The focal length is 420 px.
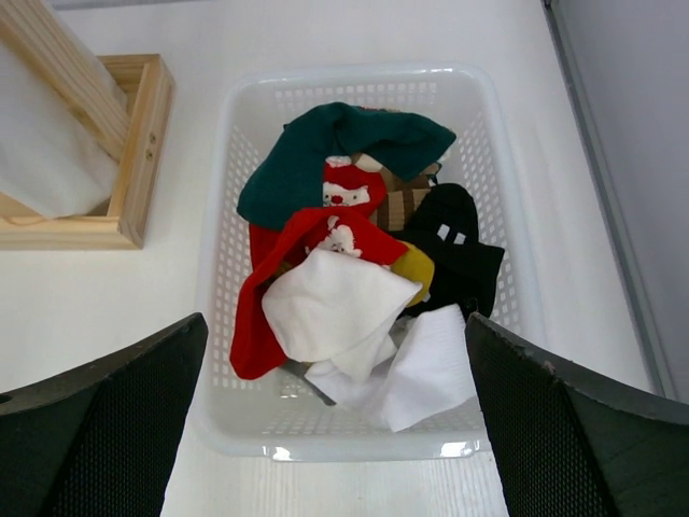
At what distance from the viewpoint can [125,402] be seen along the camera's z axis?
0.094 m

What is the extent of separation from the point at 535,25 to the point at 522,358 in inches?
24.06

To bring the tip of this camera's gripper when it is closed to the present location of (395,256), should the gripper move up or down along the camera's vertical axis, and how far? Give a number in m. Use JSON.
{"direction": "up", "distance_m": 0.024}

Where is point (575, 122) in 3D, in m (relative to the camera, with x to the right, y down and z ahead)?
(0.279, -0.169, 0.504)

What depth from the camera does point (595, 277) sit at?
43.4 centimetres

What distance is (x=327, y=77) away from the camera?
411 mm

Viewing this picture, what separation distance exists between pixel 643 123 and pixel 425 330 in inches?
13.63

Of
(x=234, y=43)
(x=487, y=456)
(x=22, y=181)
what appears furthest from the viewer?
(x=234, y=43)

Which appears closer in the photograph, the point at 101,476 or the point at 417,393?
the point at 101,476

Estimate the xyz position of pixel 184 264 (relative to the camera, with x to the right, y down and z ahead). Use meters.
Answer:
(-0.176, 0.003, 0.463)

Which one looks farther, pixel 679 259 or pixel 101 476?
pixel 679 259

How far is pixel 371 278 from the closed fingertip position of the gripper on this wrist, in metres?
0.202

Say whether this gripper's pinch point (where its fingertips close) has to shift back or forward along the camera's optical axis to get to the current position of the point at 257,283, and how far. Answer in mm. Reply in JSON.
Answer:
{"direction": "forward", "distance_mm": 181}

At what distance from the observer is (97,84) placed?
0.413 meters

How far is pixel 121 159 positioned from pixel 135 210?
0.057m

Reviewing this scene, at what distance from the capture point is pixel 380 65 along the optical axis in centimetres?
41.4

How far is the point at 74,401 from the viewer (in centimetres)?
7.7

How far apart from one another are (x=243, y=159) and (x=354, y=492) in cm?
33.1

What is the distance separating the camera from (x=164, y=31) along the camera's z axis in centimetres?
59.1

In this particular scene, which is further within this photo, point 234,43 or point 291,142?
point 234,43

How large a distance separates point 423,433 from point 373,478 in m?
0.115

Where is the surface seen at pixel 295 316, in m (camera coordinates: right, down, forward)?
(-0.042, 0.047, 0.367)

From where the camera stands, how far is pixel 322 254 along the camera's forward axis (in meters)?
0.348

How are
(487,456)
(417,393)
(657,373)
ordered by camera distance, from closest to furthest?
(417,393), (487,456), (657,373)

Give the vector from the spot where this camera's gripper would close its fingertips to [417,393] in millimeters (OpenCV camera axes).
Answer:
(58, 79, 167)

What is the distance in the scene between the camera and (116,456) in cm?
9.0

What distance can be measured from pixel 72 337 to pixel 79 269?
0.077m
